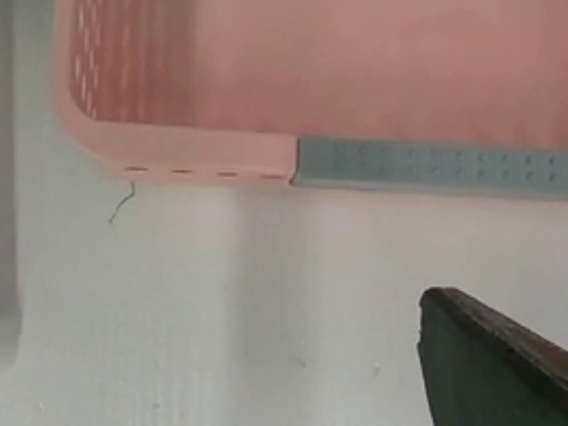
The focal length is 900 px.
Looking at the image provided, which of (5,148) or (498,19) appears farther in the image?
(498,19)

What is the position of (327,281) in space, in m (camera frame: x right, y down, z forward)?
(0.014, 0.024, 0.320)

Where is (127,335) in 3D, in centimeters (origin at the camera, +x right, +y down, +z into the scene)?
(-5.4, 4.3, 30.8)

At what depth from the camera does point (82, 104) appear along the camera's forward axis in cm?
24.7

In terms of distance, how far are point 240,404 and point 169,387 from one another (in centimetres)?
2.5

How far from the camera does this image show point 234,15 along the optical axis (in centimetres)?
32.8

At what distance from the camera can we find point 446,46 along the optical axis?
33.8 centimetres

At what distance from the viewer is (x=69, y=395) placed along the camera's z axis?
30.2 cm

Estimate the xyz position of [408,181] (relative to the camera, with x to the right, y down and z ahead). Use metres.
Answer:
(0.032, -0.008, 0.239)

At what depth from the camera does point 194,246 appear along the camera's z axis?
1.040ft

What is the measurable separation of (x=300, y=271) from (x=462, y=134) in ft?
0.252

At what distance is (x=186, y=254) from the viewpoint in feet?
1.037

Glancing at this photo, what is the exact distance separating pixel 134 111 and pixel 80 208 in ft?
0.130

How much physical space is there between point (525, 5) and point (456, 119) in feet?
0.175

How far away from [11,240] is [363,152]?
0.457ft

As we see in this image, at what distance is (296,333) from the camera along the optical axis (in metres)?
0.315

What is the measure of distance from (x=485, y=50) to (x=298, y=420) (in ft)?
0.494

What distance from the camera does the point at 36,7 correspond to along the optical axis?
327mm

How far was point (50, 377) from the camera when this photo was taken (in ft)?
0.991
